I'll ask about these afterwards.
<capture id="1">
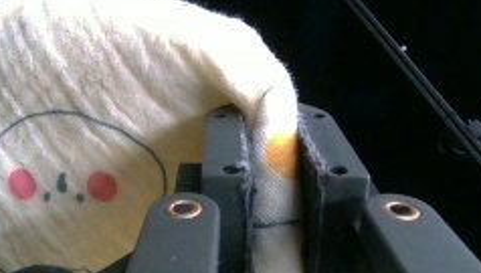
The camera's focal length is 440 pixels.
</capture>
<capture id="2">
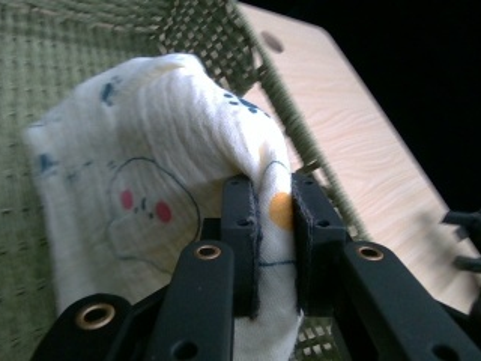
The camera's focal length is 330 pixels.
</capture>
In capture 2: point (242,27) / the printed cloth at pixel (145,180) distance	17.5 cm
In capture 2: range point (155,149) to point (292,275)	8.4 cm
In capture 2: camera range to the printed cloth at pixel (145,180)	14.9 cm
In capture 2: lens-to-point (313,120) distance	50.1 cm
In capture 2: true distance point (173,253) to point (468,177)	147.0 cm
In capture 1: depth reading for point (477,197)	133.5 cm
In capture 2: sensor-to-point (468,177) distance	128.2 cm
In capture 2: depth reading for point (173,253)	14.3 cm
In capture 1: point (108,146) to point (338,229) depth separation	5.0 cm
